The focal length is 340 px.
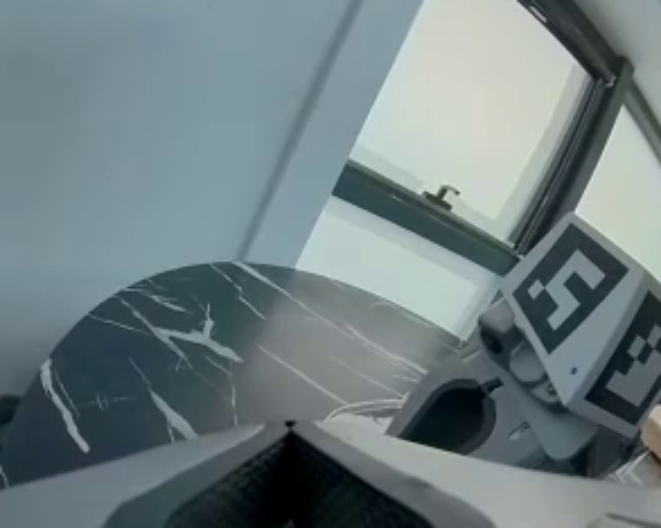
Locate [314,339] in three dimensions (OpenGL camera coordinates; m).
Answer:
(-0.019, -0.096, -0.423)

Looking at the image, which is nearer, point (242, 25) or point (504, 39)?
point (242, 25)

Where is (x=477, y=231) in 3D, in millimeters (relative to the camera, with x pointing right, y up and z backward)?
(489, 107, -1103)

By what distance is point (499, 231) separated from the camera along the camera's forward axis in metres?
1.20

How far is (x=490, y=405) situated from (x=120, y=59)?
61.2 centimetres

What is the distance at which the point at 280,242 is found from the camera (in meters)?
0.60

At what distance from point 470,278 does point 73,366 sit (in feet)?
4.00

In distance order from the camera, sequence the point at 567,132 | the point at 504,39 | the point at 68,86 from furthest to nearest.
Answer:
the point at 567,132
the point at 504,39
the point at 68,86

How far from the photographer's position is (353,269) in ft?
3.48

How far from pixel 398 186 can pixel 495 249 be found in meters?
0.45

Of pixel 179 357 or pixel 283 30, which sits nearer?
pixel 179 357

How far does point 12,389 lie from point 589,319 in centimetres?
100.6

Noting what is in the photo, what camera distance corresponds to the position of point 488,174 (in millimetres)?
1093

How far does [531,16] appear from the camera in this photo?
87.5cm

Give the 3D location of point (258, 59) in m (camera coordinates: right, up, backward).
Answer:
(-0.107, 0.323, -0.476)

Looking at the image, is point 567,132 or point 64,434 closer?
point 64,434

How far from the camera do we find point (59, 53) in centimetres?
37.1

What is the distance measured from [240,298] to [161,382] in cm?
19.3

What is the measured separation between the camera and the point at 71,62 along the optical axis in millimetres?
384

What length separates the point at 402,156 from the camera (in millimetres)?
991

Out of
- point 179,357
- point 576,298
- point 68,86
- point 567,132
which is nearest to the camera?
point 576,298

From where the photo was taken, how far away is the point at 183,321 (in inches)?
12.67
